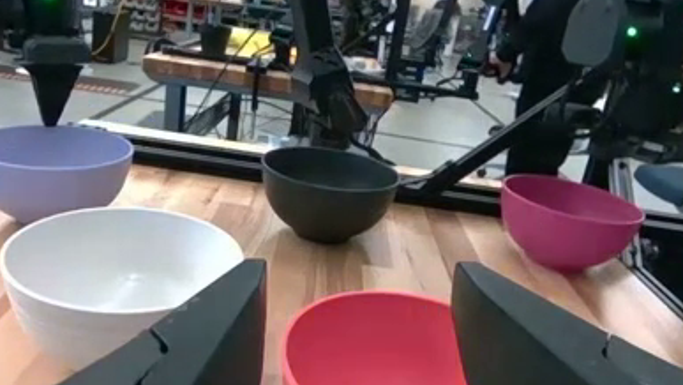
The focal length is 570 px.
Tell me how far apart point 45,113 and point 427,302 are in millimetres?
450

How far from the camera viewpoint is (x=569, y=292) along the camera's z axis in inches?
23.40

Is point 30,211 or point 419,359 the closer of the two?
point 419,359

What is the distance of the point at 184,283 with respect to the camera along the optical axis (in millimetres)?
443

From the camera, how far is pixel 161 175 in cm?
73.7

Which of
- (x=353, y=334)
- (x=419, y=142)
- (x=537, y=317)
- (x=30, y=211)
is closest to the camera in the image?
(x=537, y=317)

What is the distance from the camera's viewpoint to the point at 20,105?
403.0cm

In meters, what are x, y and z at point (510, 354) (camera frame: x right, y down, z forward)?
(0.024, 0.023, 0.081)

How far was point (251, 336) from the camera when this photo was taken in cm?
9.1

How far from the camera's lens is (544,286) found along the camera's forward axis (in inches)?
23.40

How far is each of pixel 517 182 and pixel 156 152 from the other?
1.555ft

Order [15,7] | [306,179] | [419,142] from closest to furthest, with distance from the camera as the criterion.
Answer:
[15,7] → [306,179] → [419,142]

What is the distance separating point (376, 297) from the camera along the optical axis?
0.380m

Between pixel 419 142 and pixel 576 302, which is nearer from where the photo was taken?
pixel 576 302

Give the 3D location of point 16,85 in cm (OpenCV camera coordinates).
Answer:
(-262.3, -86.2, 447.9)

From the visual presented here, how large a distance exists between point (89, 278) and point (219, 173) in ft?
1.163

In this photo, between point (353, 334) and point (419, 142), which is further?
point (419, 142)

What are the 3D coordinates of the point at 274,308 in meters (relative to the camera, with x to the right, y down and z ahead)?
(-0.056, 0.096, 0.474)

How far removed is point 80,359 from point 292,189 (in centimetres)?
28.2

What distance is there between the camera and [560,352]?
0.229ft

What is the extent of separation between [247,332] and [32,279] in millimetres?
348

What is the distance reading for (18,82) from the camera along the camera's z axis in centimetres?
460.2

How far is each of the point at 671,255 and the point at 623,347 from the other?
2.759 ft
